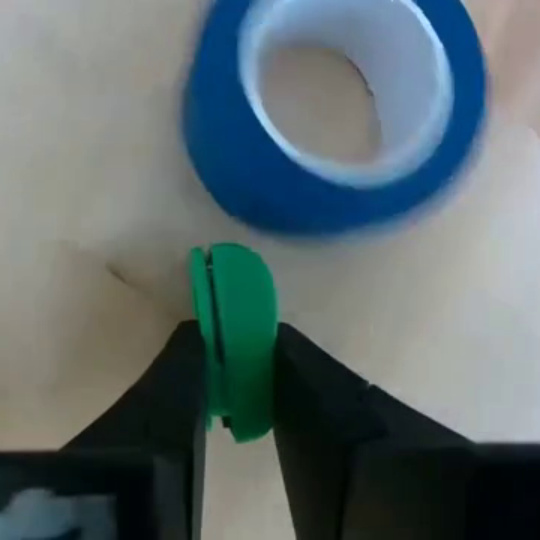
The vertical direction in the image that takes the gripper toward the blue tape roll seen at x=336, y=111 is up.
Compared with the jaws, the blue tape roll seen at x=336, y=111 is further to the right in the image.
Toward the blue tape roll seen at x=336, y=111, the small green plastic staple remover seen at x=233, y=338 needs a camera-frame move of 2.5 centimetres to the right, 4.8 centimetres up and 2.0 centimetres forward.
